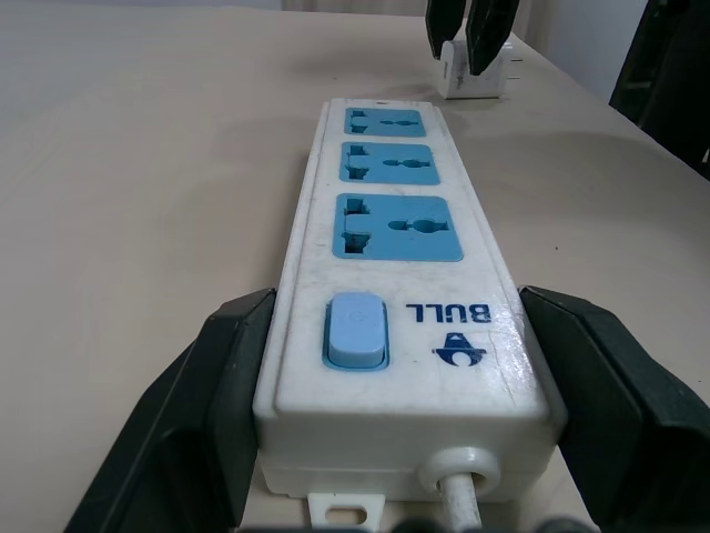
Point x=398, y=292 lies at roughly 0.096 m from the camera.
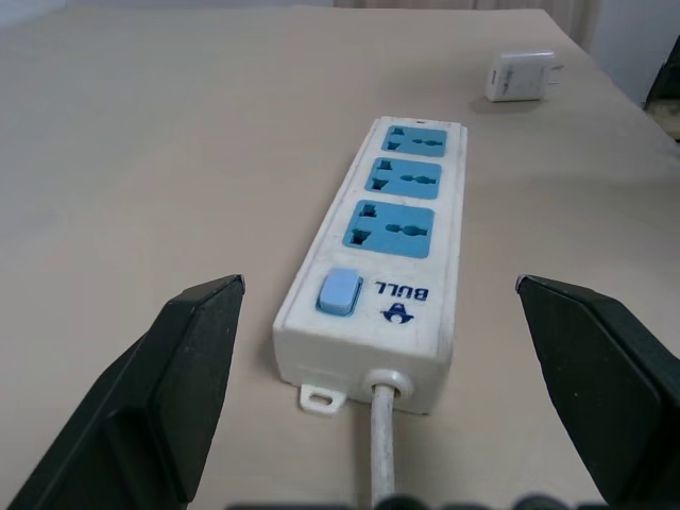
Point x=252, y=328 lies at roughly 0.166 m from the camera.
